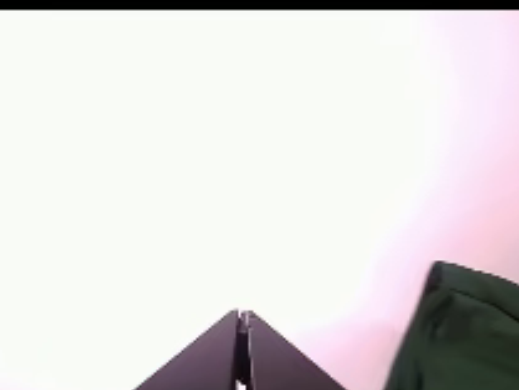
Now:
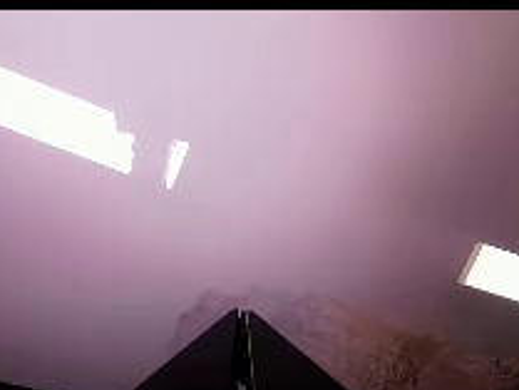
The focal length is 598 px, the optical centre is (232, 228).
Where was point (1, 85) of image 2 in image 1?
out of view
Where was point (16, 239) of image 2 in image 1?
out of view
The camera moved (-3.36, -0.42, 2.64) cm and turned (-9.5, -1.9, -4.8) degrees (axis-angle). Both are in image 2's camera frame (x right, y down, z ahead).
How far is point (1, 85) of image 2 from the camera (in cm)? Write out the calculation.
Same point in image 1: out of view, so can't triangulate
Depth: about 37.5 cm
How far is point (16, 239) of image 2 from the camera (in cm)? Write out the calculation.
Same point in image 1: out of view, so can't triangulate
Depth: about 41.1 cm
